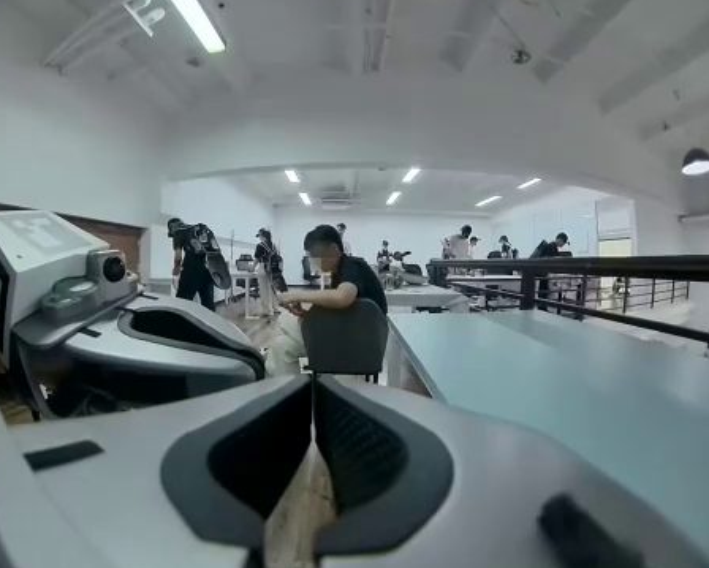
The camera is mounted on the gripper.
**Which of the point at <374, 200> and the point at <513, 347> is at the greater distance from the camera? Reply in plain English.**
The point at <374, 200> is further.

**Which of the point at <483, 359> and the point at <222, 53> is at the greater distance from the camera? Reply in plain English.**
The point at <222, 53> is further.

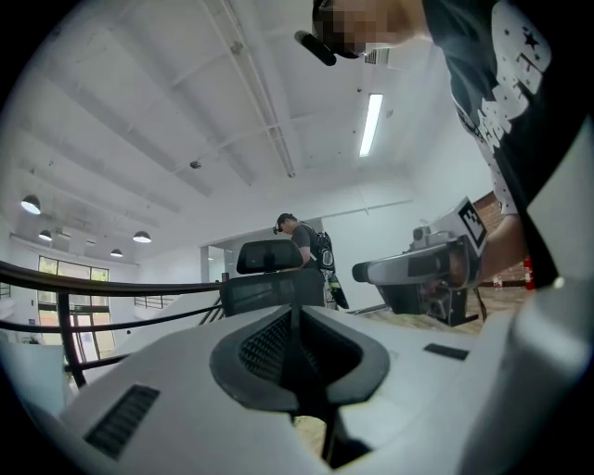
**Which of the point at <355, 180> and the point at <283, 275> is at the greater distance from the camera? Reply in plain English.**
The point at <355, 180> is further.

